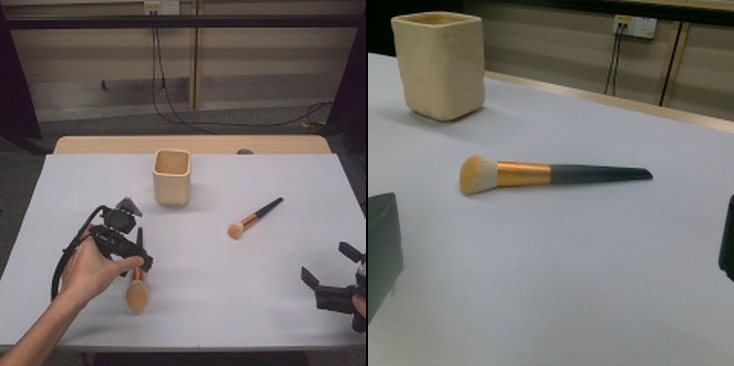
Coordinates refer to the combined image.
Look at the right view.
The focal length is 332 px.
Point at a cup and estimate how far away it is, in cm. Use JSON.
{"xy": [438, 64], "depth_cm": 35.5}
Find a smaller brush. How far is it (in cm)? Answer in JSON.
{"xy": [544, 174], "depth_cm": 28.7}
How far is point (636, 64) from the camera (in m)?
1.428
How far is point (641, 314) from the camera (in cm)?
18.9
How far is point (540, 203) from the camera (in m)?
0.273
